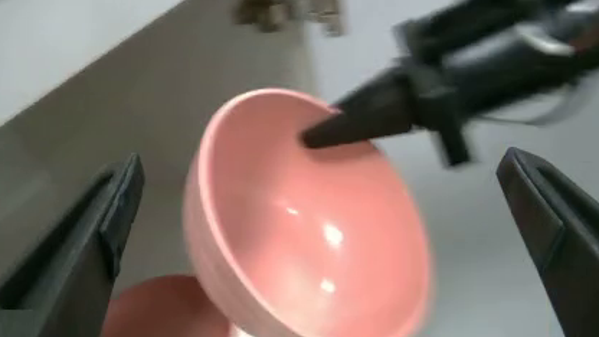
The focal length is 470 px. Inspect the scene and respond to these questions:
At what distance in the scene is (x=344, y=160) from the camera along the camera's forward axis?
305 mm

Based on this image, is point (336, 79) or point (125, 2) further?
point (336, 79)

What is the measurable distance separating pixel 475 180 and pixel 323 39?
22.5cm

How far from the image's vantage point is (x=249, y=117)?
0.870 ft

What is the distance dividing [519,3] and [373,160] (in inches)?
4.61

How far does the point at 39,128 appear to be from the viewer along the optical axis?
2.012 feet

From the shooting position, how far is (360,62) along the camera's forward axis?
467 millimetres

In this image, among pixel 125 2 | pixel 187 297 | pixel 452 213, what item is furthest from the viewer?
pixel 452 213

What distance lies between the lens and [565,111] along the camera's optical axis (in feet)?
1.514

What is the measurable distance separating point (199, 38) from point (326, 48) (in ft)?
0.435

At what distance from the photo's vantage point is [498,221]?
0.539 metres

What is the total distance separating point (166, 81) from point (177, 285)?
0.758ft

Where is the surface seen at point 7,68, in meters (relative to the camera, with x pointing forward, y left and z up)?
(0.189, 0.118, 0.040)

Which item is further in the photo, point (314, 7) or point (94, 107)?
point (94, 107)

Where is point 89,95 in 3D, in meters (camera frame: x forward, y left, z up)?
(0.577, 0.257, 0.089)

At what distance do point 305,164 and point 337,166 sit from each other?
0.068 ft

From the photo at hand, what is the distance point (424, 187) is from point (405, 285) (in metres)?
0.270

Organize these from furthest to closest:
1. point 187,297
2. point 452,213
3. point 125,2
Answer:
point 452,213 > point 187,297 > point 125,2

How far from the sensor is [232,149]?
0.267 meters

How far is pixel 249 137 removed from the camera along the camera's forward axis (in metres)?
0.274

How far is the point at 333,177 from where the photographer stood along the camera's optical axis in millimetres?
307

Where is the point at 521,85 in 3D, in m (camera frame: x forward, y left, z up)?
(0.258, -0.120, 0.044)

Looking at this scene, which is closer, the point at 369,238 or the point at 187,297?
the point at 369,238
